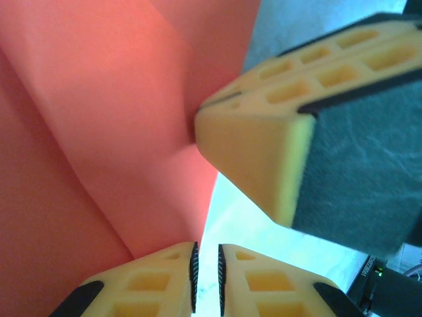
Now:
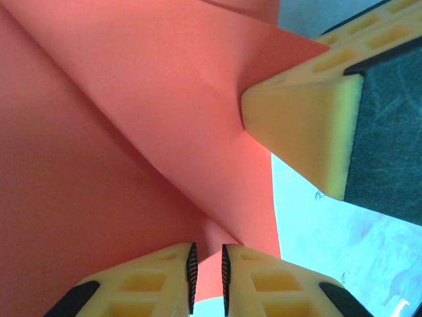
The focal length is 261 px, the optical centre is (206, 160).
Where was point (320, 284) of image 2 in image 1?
on the gripper
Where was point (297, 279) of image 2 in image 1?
on the gripper
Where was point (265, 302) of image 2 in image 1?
on the gripper
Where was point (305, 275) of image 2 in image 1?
on the gripper
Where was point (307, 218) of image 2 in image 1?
[254, 223]
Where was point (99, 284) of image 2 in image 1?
on the gripper
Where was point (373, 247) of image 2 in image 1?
[311, 247]
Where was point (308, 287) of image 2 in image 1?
on the gripper
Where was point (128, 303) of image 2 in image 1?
on the gripper
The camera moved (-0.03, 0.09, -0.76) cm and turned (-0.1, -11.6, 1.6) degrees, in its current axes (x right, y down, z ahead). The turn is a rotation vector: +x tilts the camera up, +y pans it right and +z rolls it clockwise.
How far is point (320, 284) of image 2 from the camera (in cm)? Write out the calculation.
Match in image 1: it moves with the camera, so can't triangulate
Depth ~ 6.3 cm
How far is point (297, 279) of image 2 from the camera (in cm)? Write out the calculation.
Match in image 1: it moves with the camera, so can't triangulate
Depth ~ 6.6 cm
